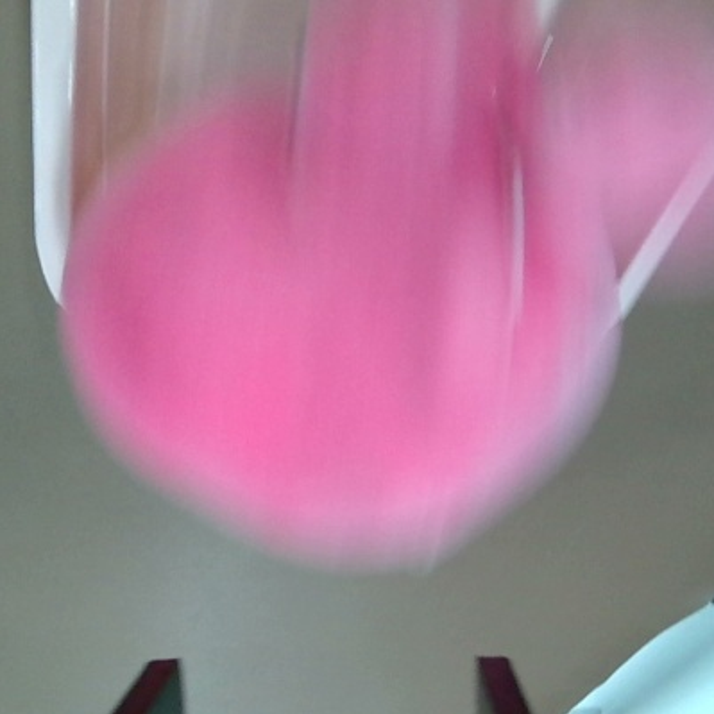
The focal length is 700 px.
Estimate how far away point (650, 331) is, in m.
0.502
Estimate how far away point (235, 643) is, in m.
0.736
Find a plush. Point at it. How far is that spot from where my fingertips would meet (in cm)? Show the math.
Where the fingertips would meet: pixel (328, 684), depth ≈ 16.4 cm
Plush: pixel (340, 314), depth ≈ 28.4 cm
Forward = object depth - fingertip depth = 28.4 - 16.4 = 12.0 cm
Right of the fingertips ≈ -0.3 cm
Down from the fingertips ≈ -10.8 cm
Straight-line distance = √(forward² + right² + down²) = √(12.0² + (-0.3)² + (-10.8)²) = 16.1 cm
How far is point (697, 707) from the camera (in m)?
1.027
